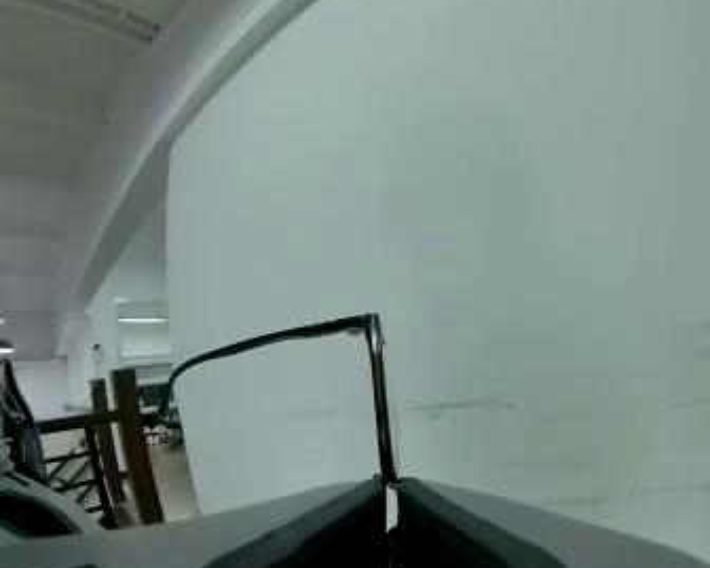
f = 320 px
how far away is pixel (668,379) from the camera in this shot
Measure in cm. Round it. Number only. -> 27
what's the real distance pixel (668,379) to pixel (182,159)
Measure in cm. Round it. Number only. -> 153
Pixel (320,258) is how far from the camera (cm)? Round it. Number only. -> 64
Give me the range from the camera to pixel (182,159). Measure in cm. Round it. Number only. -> 119
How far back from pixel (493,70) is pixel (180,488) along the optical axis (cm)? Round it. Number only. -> 242
